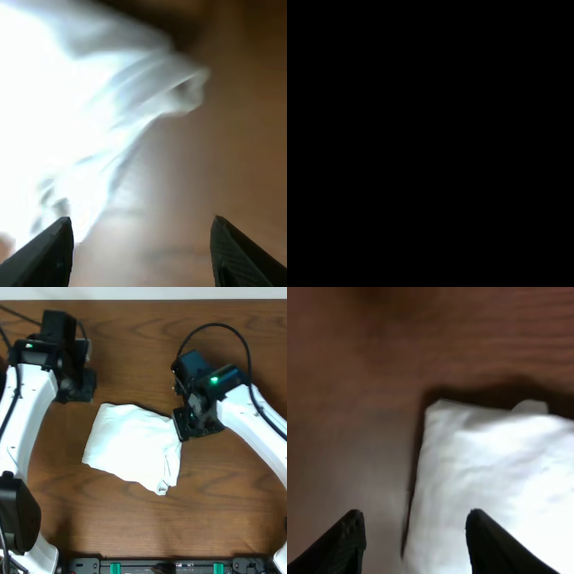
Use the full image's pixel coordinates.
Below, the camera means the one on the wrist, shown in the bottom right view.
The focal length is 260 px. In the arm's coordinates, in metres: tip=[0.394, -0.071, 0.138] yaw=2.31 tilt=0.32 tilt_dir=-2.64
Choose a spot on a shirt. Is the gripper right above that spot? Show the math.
Shirt: pixel (542, 485)
Where the gripper would land: (403, 443)
Gap right in the picture ≈ 0.104 m
Gap up in the picture ≈ -0.022 m
Picture right, in the arm's axes = (cos(yaw), sin(yaw)) = (cos(2.31), sin(2.31)) = (-0.674, 0.739)
Picture up, in the arm's axes = (-sin(yaw), cos(yaw)) = (-0.739, -0.674)
Move = gap right * picture right + gap up * picture up = 0.104 * (-0.674, 0.739) + (-0.022) * (-0.739, -0.674) = (-0.054, 0.092) m
Target = tip + move = (0.394, -0.071) + (-0.054, 0.092) = (0.340, 0.021) m
Length of the move = sqrt((-0.054)^2 + 0.092^2) = 0.107 m
Lined up (within 0.02 m)? 0.107 >= 0.02, so no
